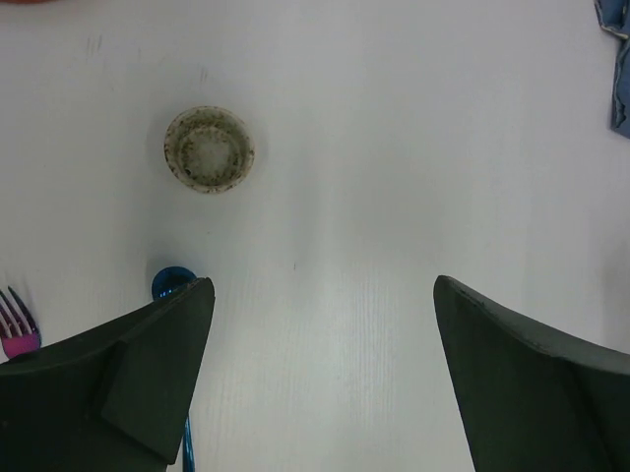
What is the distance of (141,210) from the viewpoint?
0.33 meters

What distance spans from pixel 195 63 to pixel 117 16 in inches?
2.93

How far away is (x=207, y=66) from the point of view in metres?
0.35

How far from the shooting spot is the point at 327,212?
0.38m

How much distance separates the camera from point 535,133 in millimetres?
453

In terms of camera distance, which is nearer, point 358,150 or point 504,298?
point 358,150

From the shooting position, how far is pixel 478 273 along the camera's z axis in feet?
1.38

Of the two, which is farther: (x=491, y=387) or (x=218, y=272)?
(x=218, y=272)

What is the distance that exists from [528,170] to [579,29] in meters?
0.20

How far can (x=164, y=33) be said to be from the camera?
345 millimetres

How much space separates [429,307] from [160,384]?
0.34 metres

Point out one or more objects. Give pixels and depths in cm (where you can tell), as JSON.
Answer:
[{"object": "spoon", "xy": [169, 283]}, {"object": "cup", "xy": [209, 149], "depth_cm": 34.8}]

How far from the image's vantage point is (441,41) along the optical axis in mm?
424

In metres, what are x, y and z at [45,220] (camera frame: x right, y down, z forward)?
(-0.226, -0.013, 0.313)

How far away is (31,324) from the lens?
30.5 cm

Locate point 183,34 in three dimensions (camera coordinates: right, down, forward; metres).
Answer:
(-0.125, -0.185, 0.349)

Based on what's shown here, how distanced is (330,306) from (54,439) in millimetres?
314

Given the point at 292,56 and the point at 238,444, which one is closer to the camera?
the point at 238,444
